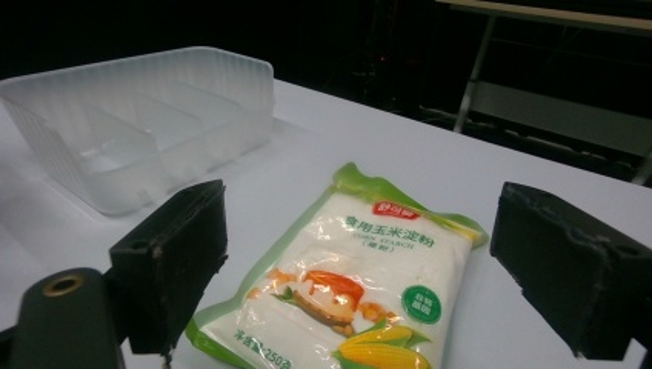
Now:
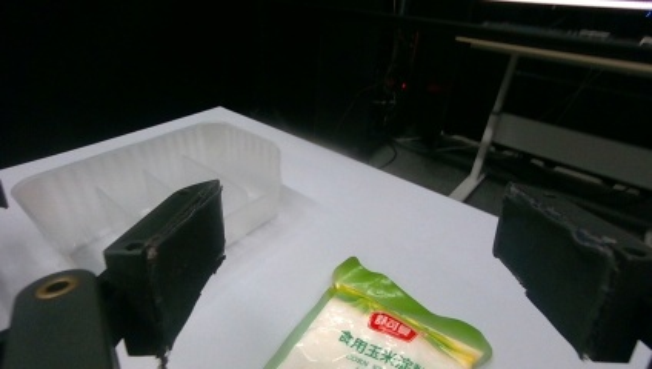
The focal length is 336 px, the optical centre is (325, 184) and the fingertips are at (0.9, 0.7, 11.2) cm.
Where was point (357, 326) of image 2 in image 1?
[361, 212]
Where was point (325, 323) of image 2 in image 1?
[329, 212]
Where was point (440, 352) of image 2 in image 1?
[443, 228]
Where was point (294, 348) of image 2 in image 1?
[301, 231]
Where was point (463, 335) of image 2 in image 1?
[461, 221]
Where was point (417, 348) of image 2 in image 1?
[422, 225]
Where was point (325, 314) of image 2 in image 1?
[329, 205]
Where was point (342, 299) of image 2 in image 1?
[344, 193]
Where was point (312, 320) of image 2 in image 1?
[317, 210]
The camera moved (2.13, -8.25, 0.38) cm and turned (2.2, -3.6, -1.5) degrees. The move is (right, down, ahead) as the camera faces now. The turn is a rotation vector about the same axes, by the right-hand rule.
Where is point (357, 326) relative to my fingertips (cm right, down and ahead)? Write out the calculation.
Same point in image 1: (361, 212)
Lens distortion: small
Without the rotation = (361, 212) rotated by (-2.2, 3.6, 1.5) degrees = (382, 227)
Parallax in y = 227 - 326 = -99 px
Pixels from centre = 227 - 184 = 43 px
Depth = (focal length × move down - pixels from centre × move ahead) / parallax = (336 × (-8.25) - 43 × 0.38) / (-99) = (-2772 - 16.34) / (-99) = -2788.34 / (-99) = 28.2 cm
Right of the camera ≈ 2.7 cm
Down from the camera ≈ 12.1 cm
From the fingertips = (right, down, depth) - fingertips = (2.7, 12.1, 28.2) - (0.9, 0.7, 11.2) = (1.8, 11.4, 17.0) cm
Between the fingers? no
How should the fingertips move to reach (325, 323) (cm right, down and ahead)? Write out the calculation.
Same point in image 1: (329, 212)
Lens distortion: small
Without the rotation = (329, 212) rotated by (-2.2, 3.6, 1.5) degrees = (349, 226)
Parallax in y = 226 - 323 = -97 px
Pixels from centre = 226 - 184 = 42 px
Depth = (focal length × move down - pixels from centre × move ahead) / parallax = (336 × (-8.25) - 42 × 0.38) / (-97) = (-2772 - 15.96) / (-97) = -2787.96 / (-97) = 28.7 cm
Right of the camera ≈ 0.0 cm
Down from the camera ≈ 12.1 cm
From the fingertips = (right, down, depth) - fingertips = (0.0, 12.1, 28.7) - (0.9, 0.7, 11.2) = (-0.9, 11.4, 17.5) cm
Between the fingers? no
